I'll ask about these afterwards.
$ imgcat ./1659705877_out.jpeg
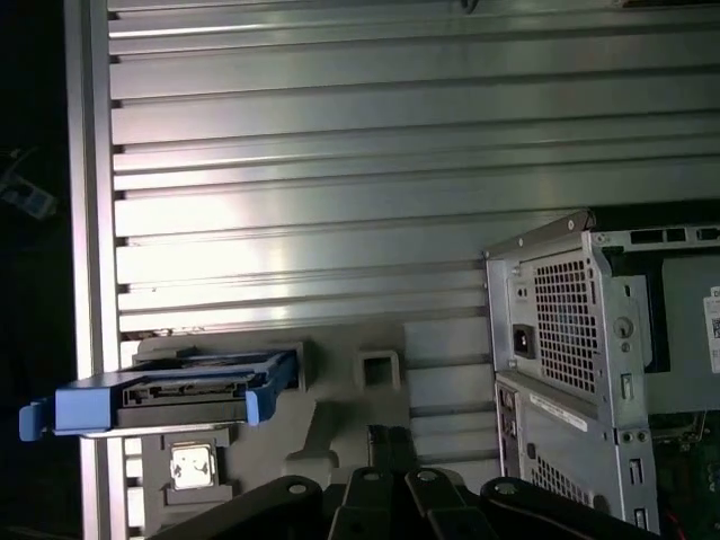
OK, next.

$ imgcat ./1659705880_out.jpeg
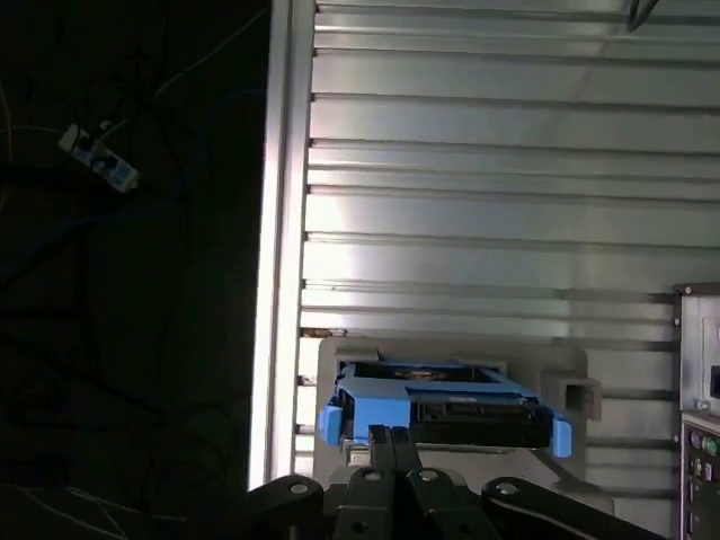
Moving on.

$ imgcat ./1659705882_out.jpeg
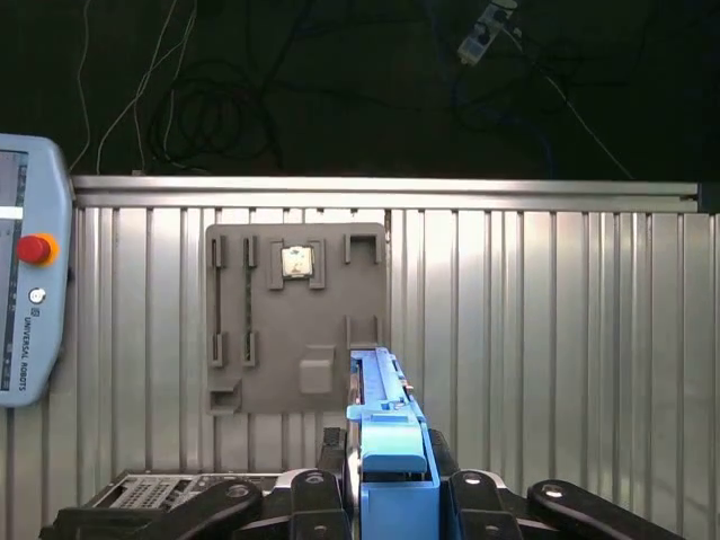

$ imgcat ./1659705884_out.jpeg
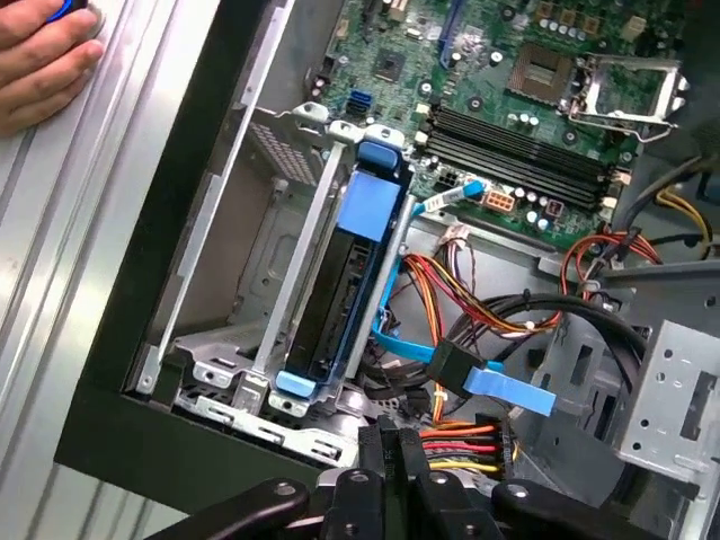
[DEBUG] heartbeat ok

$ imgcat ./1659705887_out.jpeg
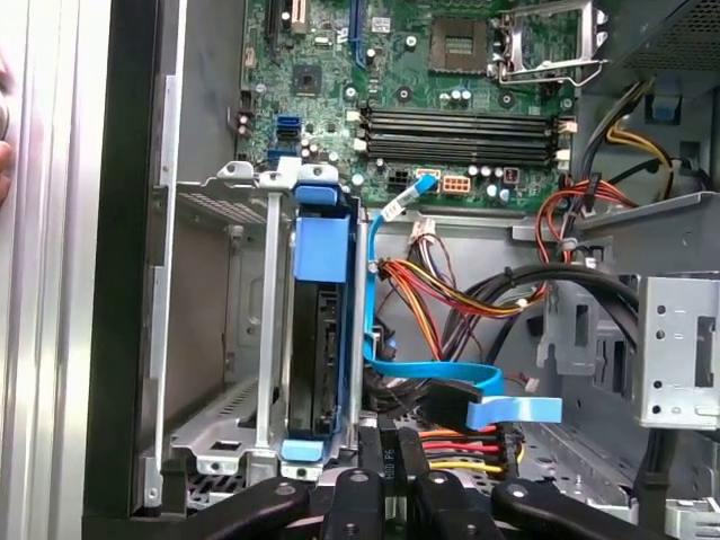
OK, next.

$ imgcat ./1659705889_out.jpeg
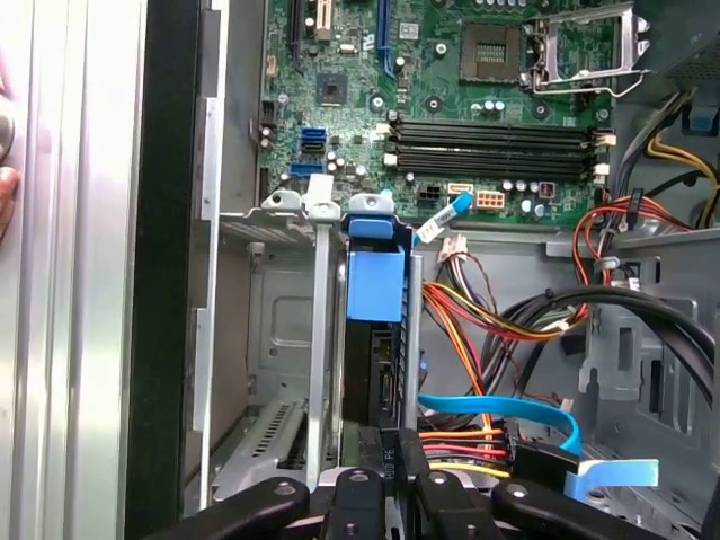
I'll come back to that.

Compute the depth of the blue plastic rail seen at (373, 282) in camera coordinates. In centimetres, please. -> About 17 cm.
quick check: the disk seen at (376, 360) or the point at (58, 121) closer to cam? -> Closer: the disk seen at (376, 360)
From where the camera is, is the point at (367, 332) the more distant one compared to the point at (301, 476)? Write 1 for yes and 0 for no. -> 0
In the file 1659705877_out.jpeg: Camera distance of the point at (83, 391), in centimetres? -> About 21 cm from the camera.
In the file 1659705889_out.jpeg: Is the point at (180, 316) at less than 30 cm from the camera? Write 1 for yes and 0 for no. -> 1
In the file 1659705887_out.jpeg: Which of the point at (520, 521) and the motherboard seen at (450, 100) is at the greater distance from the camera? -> Farther: the motherboard seen at (450, 100)
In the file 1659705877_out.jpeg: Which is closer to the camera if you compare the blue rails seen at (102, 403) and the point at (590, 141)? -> The blue rails seen at (102, 403) is closer to the camera.
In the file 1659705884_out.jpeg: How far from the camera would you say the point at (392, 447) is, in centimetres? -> Estimated at 15 cm.
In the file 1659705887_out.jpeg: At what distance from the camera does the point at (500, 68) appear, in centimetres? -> 32 cm from the camera.
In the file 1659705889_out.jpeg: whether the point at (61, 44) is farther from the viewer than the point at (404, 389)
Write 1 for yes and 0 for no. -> 1
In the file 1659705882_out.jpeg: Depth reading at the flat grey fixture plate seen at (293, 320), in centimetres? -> I'd say 51 cm.
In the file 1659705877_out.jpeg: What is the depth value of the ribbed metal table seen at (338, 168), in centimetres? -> It's roughly 38 cm from the lens.
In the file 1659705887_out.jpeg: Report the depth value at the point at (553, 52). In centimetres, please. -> The point at (553, 52) sits about 33 cm away.
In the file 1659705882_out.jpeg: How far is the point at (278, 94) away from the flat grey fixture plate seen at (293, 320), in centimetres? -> They're about 104 cm apart.
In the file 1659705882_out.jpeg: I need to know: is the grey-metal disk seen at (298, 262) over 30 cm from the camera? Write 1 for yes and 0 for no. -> 1
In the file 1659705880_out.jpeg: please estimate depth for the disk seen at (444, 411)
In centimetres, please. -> 21 cm or so.
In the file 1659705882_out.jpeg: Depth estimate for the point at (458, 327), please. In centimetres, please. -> Around 53 cm.
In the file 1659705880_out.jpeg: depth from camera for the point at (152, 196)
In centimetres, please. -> Its depth is about 121 cm.
